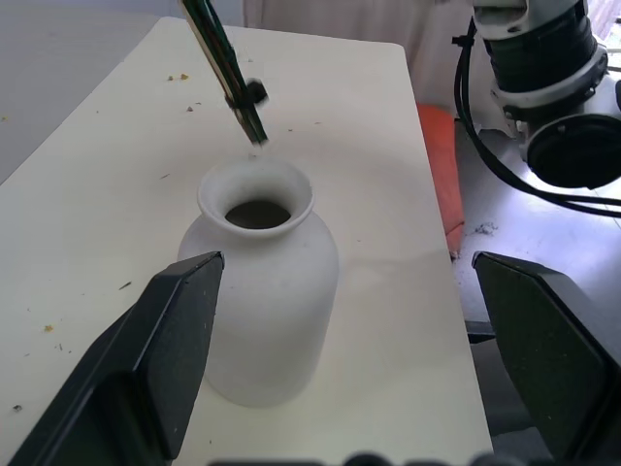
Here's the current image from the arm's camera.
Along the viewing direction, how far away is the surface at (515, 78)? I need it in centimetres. 25.5 cm
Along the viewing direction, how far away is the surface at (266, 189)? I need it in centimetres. 17.1 cm
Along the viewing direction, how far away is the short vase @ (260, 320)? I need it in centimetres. 16.2 cm
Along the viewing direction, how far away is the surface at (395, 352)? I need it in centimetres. 25.8 cm
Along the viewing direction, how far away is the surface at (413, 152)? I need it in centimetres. 42.5 cm
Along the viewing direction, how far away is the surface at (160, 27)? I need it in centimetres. 63.0 cm
